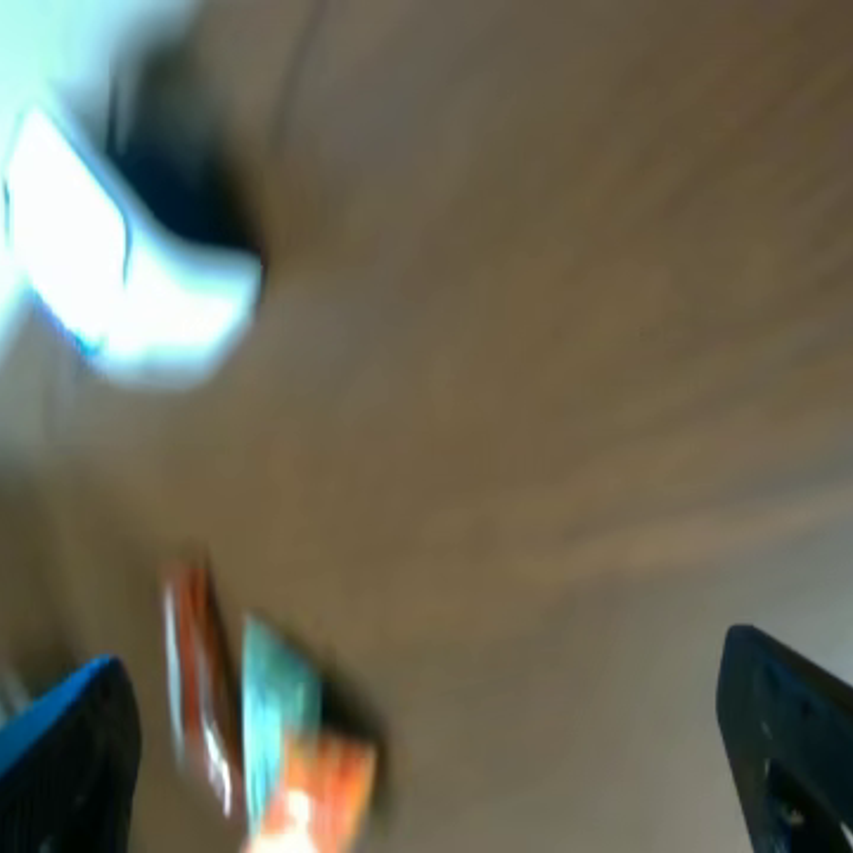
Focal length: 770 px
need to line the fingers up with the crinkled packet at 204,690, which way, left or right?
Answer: Left
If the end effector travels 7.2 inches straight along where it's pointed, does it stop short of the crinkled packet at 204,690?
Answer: Yes
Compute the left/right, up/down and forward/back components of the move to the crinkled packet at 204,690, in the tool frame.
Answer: 4.9 inches left; 10.8 inches down; 11.4 inches forward
